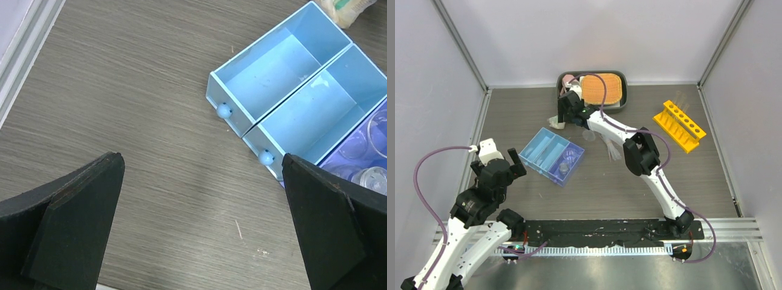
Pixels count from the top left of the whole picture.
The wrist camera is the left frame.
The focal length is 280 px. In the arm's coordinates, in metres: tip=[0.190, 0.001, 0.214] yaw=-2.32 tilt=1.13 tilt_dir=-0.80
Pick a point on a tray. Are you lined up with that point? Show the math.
Tray: pixel (265, 146)
Going straight down, the gripper lands at: (186, 181)
Error right in the image ≈ 0.088 m
Error up in the image ≈ 0.036 m
Image right, in the arm's axes = (cos(yaw), sin(yaw)) = (cos(-2.32), sin(-2.32)) = (-0.681, -0.732)
Image up, in the arm's axes = (-sin(yaw), cos(yaw)) = (0.732, -0.681)
Move = error right · image right + error up · image up = 0.088 · (-0.681, -0.732) + 0.036 · (0.732, -0.681) = (-0.034, -0.089) m
New position = tip + move = (0.190, 0.001) + (-0.034, -0.089) = (0.156, -0.088) m
Length of the move = √((-0.034)² + (-0.089)²) = 0.095 m
Lined up (within 0.02 m)? 0.095 ≥ 0.02, so no
